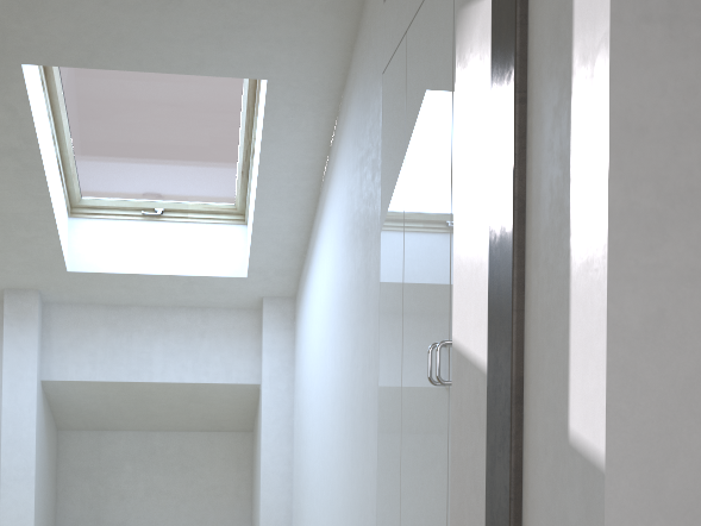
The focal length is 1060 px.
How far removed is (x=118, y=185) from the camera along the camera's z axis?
6.22m

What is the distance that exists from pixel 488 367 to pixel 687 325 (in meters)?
0.48

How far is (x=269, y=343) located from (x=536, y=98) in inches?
202

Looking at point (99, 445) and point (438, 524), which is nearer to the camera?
point (438, 524)

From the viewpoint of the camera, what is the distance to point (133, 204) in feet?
20.9

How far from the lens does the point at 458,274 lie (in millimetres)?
2053

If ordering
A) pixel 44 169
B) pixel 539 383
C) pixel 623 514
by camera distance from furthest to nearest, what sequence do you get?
pixel 44 169
pixel 539 383
pixel 623 514

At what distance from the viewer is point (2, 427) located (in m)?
6.33

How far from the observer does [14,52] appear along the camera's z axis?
182 inches

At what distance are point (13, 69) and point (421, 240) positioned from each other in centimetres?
242

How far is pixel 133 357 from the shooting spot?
6667 millimetres

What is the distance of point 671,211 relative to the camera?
1.33 m

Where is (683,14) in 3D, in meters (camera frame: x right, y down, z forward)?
(0.42, -0.31, 1.36)

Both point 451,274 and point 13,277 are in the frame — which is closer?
point 451,274

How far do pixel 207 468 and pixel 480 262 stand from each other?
589 centimetres

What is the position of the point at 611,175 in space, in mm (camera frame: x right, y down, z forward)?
(321, -107, 1319)

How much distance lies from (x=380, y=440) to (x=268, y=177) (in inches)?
85.0

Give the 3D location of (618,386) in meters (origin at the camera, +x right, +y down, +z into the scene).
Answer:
(0.33, 0.15, 1.29)

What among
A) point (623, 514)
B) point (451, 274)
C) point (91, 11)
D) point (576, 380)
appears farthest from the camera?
point (91, 11)

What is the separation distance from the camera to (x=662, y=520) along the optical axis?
1.27 meters

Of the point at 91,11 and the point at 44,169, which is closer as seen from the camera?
the point at 91,11

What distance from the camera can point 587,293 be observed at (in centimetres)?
137

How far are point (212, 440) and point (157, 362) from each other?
1058mm
